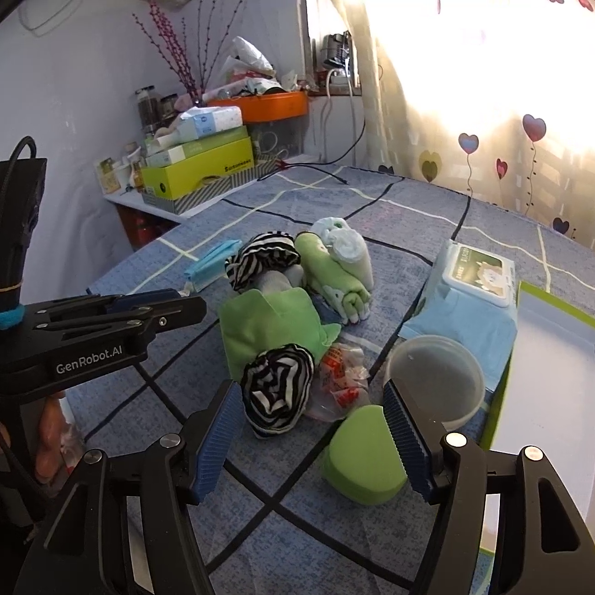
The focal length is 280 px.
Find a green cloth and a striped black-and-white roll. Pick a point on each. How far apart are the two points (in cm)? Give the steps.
Green cloth: at (256, 323), depth ≈ 22.0 cm
Striped black-and-white roll: at (277, 383), depth ≈ 20.0 cm
Gap across the image ≈ 4.7 cm
Depth gap = 22.0 - 20.0 = 2.0 cm
Distance = sqrt(gap across the image^2 + depth gap^2) = sqrt(4.7^2 + 2.0^2) = 5.1 cm
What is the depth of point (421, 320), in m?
0.216
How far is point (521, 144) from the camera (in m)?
0.421
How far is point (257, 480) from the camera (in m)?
0.175
